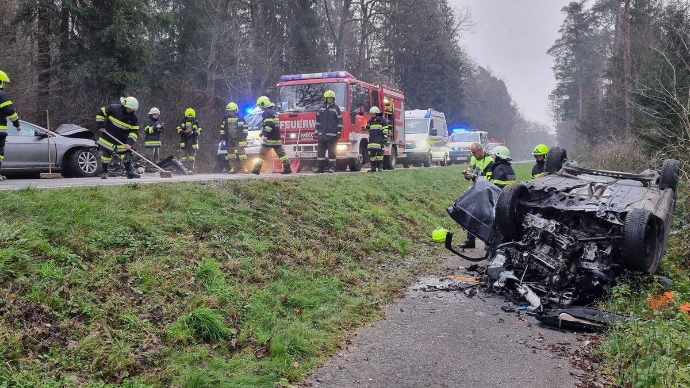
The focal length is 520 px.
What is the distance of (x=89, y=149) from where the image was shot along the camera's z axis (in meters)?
11.2

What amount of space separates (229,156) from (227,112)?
1.29 metres

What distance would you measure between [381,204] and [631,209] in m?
5.54

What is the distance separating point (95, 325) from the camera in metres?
3.70

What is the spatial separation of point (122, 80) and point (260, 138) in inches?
236

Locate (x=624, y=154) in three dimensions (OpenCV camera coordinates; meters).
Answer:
(8.82, -1.24, 16.38)

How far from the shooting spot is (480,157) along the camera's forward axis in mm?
9445

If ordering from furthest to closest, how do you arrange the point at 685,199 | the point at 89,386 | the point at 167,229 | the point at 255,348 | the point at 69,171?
the point at 69,171 > the point at 685,199 > the point at 167,229 > the point at 255,348 > the point at 89,386

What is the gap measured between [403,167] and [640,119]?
8.98 m

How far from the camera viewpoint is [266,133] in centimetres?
1181

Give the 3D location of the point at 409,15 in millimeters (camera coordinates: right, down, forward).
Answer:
(4272, -11809, 34219)

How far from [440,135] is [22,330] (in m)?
23.7

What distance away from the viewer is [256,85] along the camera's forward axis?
24.2 meters

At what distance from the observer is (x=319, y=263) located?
670 cm

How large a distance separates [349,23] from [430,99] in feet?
29.2

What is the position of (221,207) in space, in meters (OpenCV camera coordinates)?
(-1.61, 0.17, 6.77)

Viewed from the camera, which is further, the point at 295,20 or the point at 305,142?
the point at 295,20

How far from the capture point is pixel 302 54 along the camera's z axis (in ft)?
91.1

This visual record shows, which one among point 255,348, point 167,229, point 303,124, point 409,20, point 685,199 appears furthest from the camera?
point 409,20

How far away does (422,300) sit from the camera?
651 centimetres

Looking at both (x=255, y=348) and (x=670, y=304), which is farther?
(x=670, y=304)

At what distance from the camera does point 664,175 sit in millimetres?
7250

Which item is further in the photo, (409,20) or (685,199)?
(409,20)
